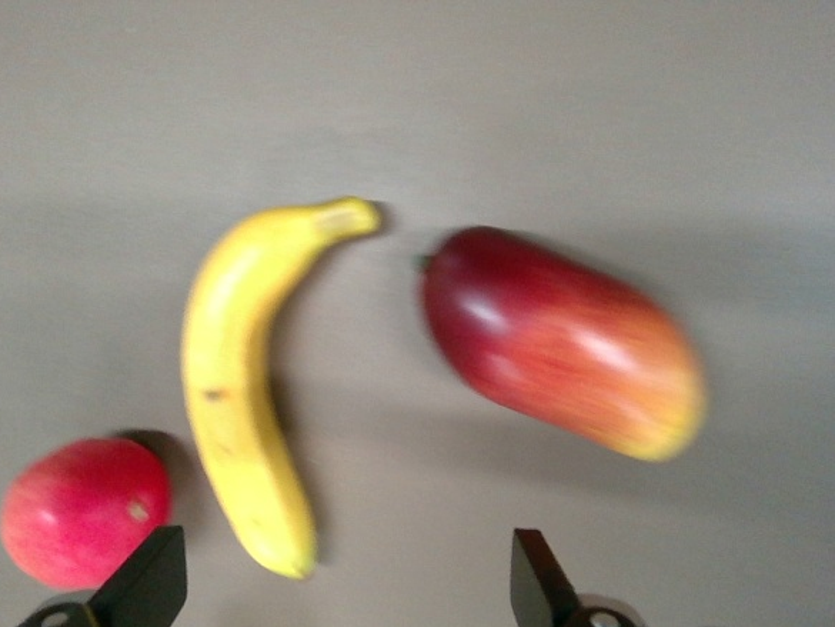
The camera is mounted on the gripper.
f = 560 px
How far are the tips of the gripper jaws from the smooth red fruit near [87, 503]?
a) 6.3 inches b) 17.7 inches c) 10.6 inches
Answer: a
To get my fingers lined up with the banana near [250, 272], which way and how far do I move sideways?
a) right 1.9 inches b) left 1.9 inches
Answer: b
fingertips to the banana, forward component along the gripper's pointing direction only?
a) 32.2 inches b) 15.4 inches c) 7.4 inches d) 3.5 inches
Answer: d
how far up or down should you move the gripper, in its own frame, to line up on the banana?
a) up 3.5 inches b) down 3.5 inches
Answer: a
